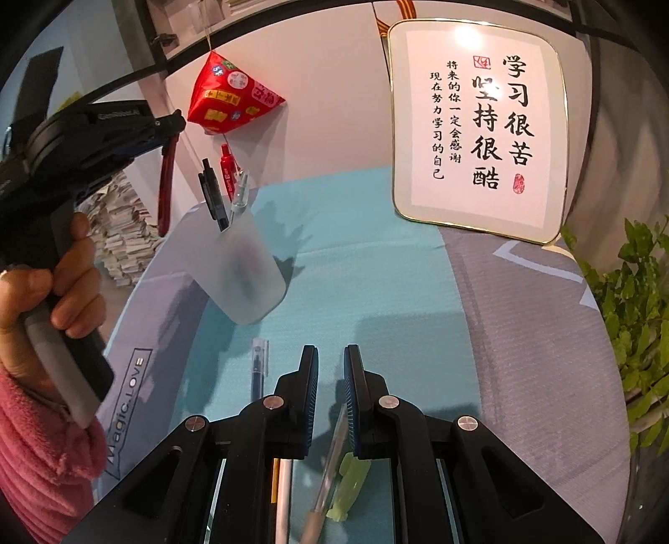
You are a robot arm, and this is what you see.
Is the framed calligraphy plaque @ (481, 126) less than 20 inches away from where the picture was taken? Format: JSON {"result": true}
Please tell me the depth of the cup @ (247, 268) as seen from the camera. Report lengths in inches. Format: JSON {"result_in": 7.6}
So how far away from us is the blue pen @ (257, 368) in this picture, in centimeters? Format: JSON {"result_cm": 19.8}
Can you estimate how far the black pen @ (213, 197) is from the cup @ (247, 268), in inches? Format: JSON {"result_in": 2.8}
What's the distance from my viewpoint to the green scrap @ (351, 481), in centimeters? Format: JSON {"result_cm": 12.3}
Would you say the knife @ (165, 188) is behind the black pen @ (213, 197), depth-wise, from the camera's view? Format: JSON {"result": false}
